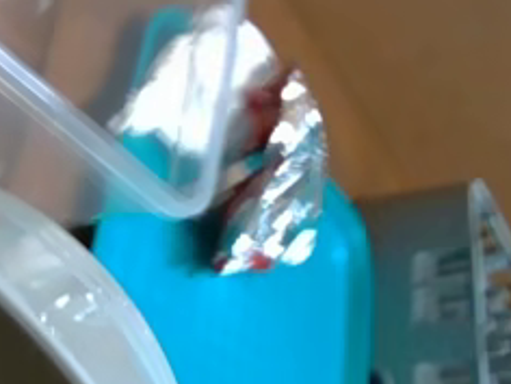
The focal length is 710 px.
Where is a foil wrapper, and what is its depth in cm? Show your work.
Pixel: (267, 239)
Edges: (259, 269), (307, 86)
Size in pixels = √((307 − 259)² + (269 − 86)²) = 189 px
Physical size ≈ 10.5 cm
Distance from the camera = focal length × physical size / size in pixels = 710 × 10.5 / 189 = 39.4 cm
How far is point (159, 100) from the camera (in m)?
0.343
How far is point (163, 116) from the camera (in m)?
0.347
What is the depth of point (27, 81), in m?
0.181
